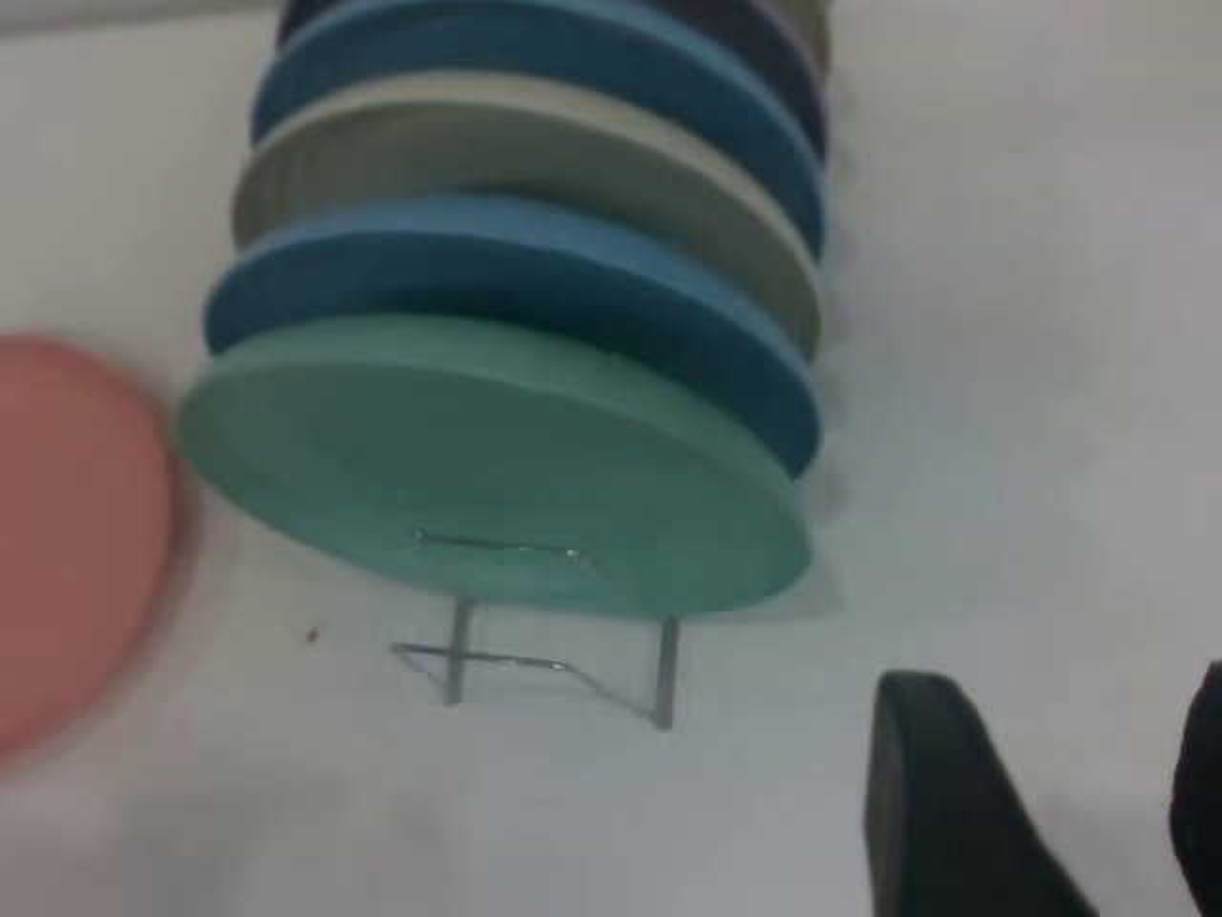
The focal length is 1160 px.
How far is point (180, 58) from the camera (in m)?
0.606
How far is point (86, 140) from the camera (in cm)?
59.8
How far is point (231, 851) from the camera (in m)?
0.448
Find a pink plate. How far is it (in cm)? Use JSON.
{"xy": [83, 449], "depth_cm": 52.4}
